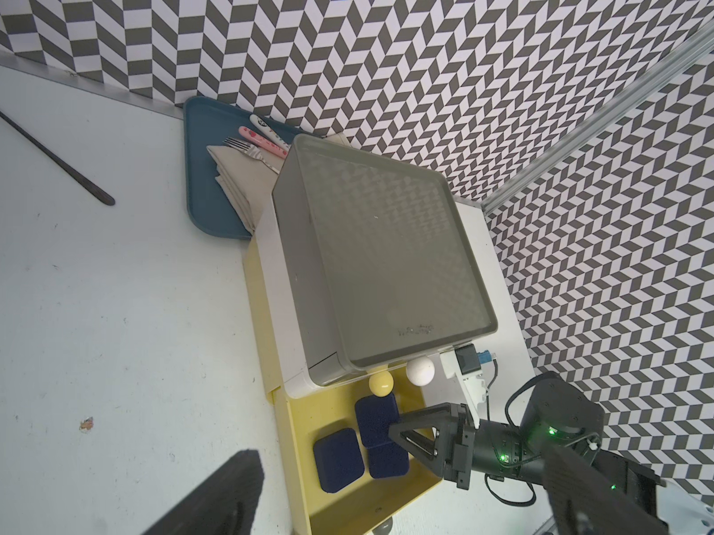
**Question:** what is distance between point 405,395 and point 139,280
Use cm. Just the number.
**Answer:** 37

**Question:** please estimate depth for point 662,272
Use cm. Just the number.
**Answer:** 56

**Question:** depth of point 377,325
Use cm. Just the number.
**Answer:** 25

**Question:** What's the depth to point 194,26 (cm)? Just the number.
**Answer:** 41

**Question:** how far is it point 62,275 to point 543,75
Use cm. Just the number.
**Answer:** 78

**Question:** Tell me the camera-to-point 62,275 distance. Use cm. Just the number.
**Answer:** 34

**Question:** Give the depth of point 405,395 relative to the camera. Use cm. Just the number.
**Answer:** 45

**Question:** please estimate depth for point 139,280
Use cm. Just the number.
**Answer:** 37

